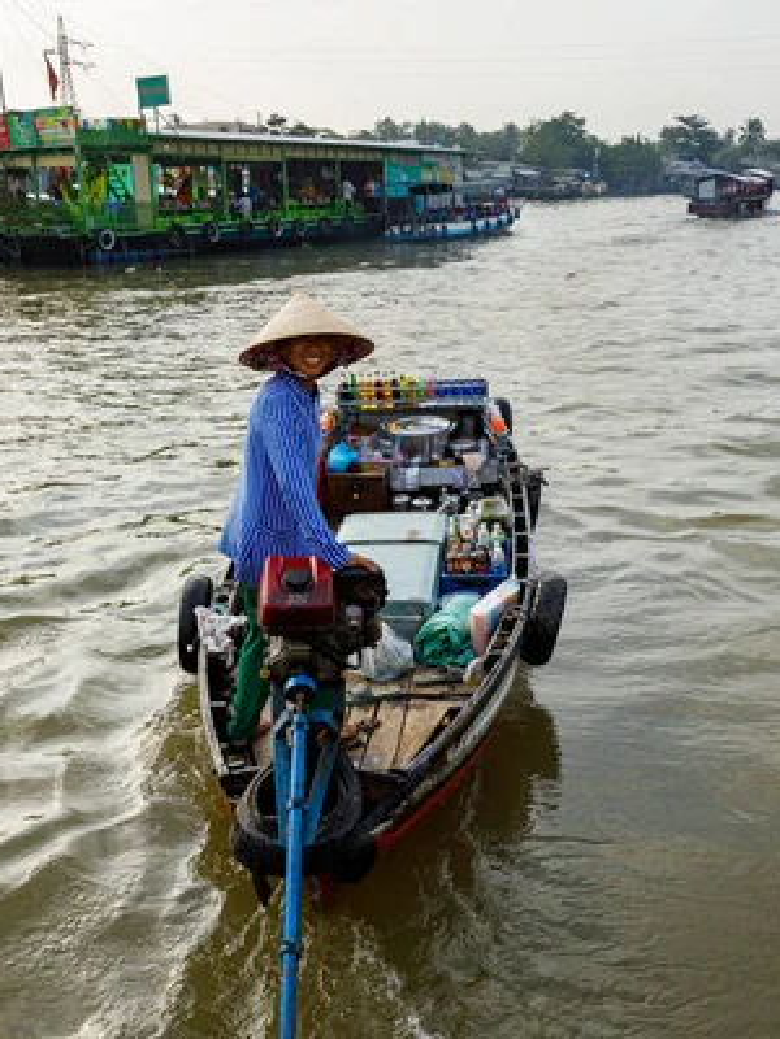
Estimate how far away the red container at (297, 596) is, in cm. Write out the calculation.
Edge pixels: (294, 556), (294, 635)
Physical size ≈ 30.4 cm
Apparent size = 635 - 556 = 79 px
Focal length ≈ 950 px
Depth = focal length × physical size / apparent size = 950 × 30.4 / 79 = 365.6 cm
